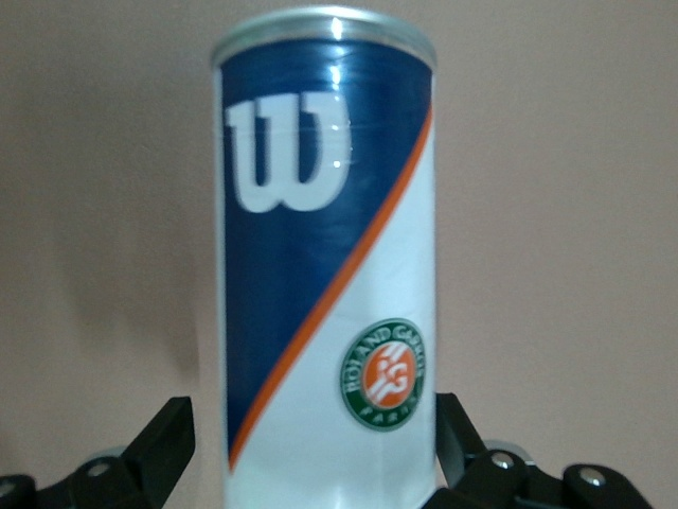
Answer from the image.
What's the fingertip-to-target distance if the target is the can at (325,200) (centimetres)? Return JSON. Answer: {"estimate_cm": 9.7}
